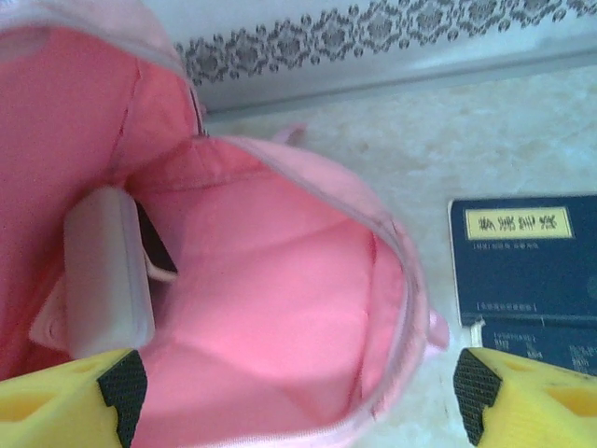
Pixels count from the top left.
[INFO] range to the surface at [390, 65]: 19.8 inches.
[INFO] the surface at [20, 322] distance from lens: 12.1 inches.
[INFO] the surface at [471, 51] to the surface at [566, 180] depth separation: 3.9 inches.
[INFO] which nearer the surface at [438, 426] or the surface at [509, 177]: The surface at [438, 426].
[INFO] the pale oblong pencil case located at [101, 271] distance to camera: 11.5 inches.
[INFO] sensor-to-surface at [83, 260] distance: 11.8 inches.
